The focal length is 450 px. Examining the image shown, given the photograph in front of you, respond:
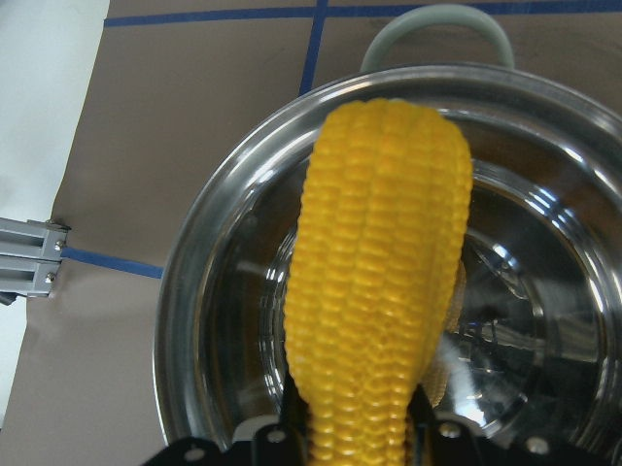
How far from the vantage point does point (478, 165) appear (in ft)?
0.75

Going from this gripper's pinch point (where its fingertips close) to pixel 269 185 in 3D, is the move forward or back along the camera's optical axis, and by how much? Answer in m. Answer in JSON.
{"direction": "forward", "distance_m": 0.072}

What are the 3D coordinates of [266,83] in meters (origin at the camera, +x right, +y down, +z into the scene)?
(-0.041, -0.124, 0.376)

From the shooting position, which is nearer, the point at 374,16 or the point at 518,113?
the point at 518,113

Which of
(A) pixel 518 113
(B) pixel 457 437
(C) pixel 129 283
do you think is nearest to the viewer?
(B) pixel 457 437

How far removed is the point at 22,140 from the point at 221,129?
240mm

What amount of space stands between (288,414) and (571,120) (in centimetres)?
15.7

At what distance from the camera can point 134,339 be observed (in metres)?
0.38

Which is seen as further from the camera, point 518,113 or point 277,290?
point 277,290

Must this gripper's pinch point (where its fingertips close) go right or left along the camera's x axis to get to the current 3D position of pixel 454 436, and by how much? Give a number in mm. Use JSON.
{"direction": "right", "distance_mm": 23}

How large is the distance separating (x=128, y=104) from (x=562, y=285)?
0.39m

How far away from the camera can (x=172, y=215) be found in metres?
0.39

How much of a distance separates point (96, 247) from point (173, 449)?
1.136 ft

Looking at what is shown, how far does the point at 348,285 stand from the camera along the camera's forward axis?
0.458 ft

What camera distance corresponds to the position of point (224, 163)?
0.735 ft

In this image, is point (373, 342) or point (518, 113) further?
point (518, 113)

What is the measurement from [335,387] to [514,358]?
167 mm

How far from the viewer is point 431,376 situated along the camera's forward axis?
0.28 m

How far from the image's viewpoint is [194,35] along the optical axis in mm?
410

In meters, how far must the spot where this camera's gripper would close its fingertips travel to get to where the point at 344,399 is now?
0.03

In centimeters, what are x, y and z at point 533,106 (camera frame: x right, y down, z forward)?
(9.0, -5.2, 18.6)

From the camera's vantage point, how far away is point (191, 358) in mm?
229

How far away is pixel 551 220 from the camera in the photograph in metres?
0.22

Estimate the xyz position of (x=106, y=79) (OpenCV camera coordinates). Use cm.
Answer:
(-20.4, -15.0, 43.9)

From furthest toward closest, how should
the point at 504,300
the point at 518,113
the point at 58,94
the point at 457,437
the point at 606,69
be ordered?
the point at 58,94 > the point at 606,69 > the point at 504,300 > the point at 518,113 > the point at 457,437

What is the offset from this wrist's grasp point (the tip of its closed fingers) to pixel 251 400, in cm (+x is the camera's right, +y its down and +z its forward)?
(-4.8, 3.6, 9.1)

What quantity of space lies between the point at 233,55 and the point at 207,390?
286 millimetres
